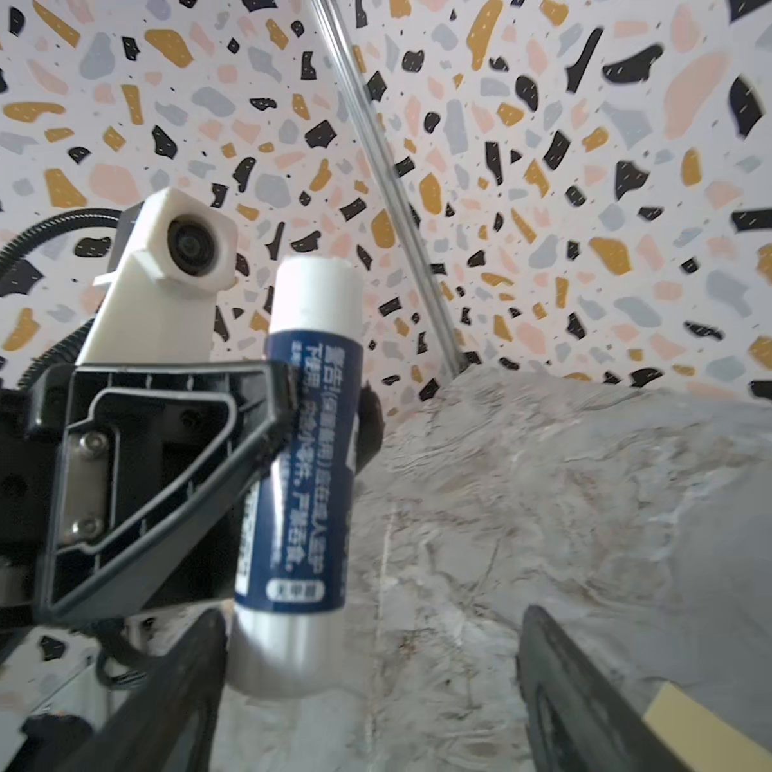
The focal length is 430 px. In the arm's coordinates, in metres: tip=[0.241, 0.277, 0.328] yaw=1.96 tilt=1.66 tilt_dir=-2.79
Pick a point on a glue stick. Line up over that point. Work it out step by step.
Glue stick: at (307, 481)
Where the gripper would land: (369, 629)
Gap right in the image ~ -0.001 m
Gap up in the image ~ 0.010 m
Image right, in the arm's axes = (cos(yaw), sin(yaw)) = (cos(1.96), sin(1.96)) = (-0.379, 0.925)
Image up, in the arm's axes = (-sin(yaw), cos(yaw)) = (-0.925, -0.379)
Move = gap right * image right + gap up * image up = -0.001 * (-0.379, 0.925) + 0.010 * (-0.925, -0.379) = (-0.009, -0.005) m
Target = tip + move = (0.241, 0.277) + (-0.009, -0.005) = (0.232, 0.272) m
Length of the move = sqrt((-0.009)**2 + (-0.005)**2) = 0.010 m
Lined up already (within 0.02 m)? 0.010 < 0.02, so yes
